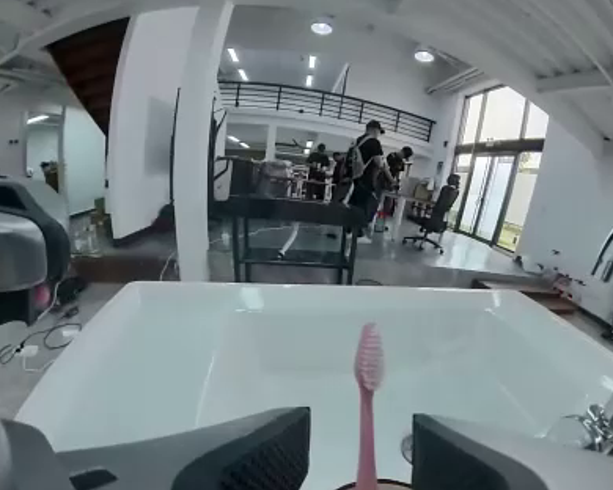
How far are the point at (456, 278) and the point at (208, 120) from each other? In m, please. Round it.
3.0

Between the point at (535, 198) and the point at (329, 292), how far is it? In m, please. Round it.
4.9

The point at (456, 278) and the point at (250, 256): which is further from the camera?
point at (456, 278)

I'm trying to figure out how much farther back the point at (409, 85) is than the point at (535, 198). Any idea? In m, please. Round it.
2.8

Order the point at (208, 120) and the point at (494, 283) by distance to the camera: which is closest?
point at (208, 120)

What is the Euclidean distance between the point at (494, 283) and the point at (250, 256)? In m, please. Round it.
2.8

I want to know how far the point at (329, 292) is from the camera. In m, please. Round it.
0.5

